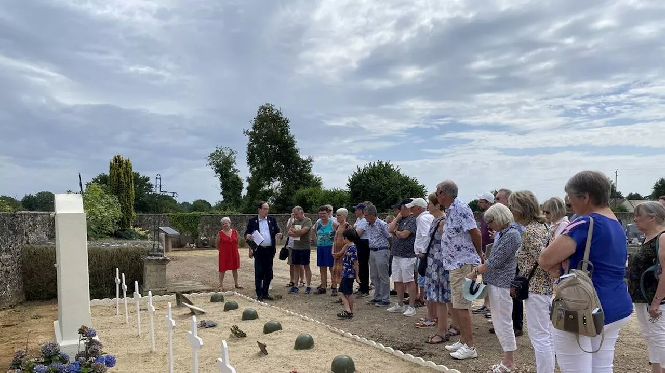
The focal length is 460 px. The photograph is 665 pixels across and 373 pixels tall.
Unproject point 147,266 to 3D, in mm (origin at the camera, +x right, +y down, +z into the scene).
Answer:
(-3605, 1557, 8898)

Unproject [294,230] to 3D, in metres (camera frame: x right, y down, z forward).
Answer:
(-0.78, 0.90, 9.36)

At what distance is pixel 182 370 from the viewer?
14.8ft

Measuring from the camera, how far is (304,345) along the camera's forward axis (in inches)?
192

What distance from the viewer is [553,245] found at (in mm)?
2705

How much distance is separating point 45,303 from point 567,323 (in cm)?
885

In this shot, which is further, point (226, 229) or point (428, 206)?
point (226, 229)

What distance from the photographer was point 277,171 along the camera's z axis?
37969 mm

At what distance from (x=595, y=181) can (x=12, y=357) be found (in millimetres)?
5934

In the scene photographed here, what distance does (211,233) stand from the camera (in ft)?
74.5

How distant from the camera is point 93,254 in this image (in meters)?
8.87

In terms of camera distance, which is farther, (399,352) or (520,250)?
(399,352)

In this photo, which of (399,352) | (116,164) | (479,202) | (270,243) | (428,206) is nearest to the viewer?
(399,352)

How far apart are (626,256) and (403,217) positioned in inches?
186

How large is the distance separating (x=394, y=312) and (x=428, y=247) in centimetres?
194

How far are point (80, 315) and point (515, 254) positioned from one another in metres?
4.27

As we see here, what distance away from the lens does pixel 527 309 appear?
3.83 metres

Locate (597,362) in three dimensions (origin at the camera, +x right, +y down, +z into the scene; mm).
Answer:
(1579, 1051, 2721)

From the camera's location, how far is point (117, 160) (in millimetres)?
18656

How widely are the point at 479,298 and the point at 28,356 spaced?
413 centimetres

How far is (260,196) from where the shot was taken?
37.5 meters

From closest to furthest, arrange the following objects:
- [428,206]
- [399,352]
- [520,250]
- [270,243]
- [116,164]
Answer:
[520,250]
[399,352]
[428,206]
[270,243]
[116,164]

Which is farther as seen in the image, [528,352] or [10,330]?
[10,330]
